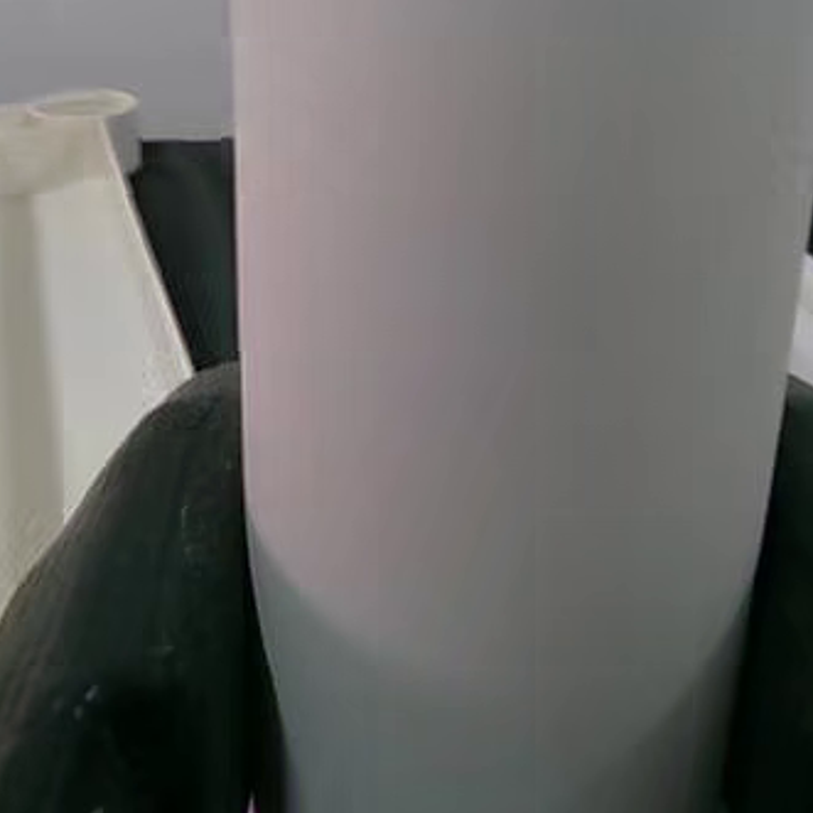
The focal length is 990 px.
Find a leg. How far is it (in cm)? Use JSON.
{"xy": [536, 92], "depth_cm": 5.3}
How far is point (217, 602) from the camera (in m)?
0.061
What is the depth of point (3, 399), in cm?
27.8
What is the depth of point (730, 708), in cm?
6.6
